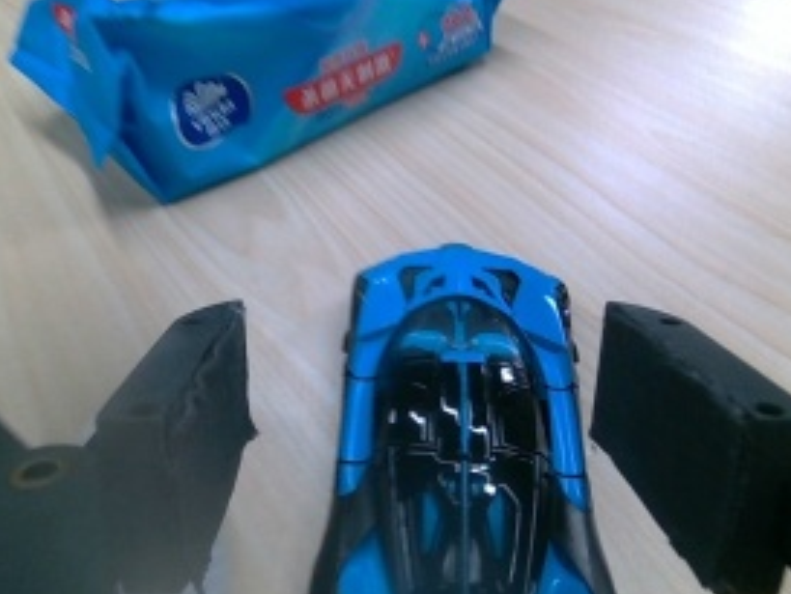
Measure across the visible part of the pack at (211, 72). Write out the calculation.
Real size ≈ 20.9 cm
Edge pixels: (57, 103), (495, 18)
Size in pixels = sqrt((495 - 57)^2 + (103 - 18)^2) = 446 px
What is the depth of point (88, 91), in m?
0.244
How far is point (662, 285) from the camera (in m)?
0.221
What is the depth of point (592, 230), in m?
0.240
